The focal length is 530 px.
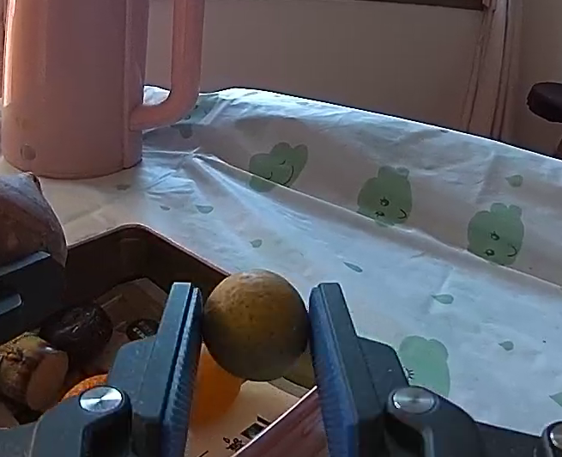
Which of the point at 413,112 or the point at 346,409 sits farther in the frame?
the point at 413,112

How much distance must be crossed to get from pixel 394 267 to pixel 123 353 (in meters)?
0.276

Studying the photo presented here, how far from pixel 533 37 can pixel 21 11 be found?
7.979ft

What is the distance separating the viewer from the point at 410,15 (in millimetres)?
1802

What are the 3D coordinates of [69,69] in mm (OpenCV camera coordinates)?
(-173, -128, 392)

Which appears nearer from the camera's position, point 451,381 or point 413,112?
point 451,381

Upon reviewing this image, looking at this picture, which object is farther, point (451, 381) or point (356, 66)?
point (356, 66)

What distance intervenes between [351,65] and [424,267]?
145.7cm

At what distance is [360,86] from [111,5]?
4.846ft

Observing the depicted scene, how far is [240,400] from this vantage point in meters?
0.236

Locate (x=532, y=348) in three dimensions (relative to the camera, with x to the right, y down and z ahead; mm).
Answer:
(149, 74, 284)

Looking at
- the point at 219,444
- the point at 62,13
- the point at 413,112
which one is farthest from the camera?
the point at 413,112

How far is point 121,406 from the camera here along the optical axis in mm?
78

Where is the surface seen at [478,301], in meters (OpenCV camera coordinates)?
(0.127, 0.049, 0.322)

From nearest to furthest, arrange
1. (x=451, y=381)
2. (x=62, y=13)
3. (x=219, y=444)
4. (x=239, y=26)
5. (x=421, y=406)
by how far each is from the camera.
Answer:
(x=421, y=406) < (x=219, y=444) < (x=451, y=381) < (x=62, y=13) < (x=239, y=26)

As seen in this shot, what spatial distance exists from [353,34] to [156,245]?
60.38 inches

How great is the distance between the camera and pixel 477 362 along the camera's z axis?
0.889 feet

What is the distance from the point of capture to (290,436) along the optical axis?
0.610 feet

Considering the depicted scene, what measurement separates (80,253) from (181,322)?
0.179 meters

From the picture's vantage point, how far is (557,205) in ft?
1.198

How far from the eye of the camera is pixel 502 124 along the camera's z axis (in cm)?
221.9

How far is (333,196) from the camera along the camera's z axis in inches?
16.64

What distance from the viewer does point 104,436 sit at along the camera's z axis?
0.073 metres
